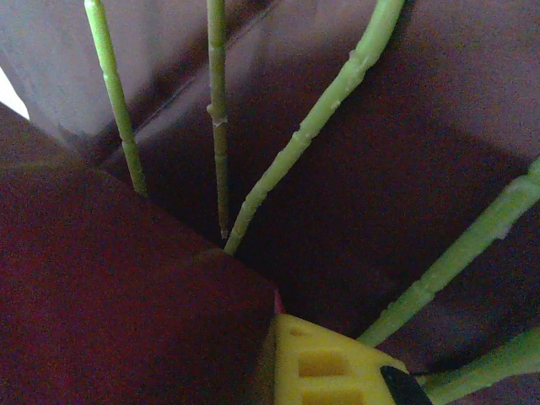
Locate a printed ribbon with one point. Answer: This photo doesn't show any printed ribbon.
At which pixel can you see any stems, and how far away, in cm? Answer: <308, 135>, 8.7 cm
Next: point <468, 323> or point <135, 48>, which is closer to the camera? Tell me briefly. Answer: Point <468, 323>, by the look of it.
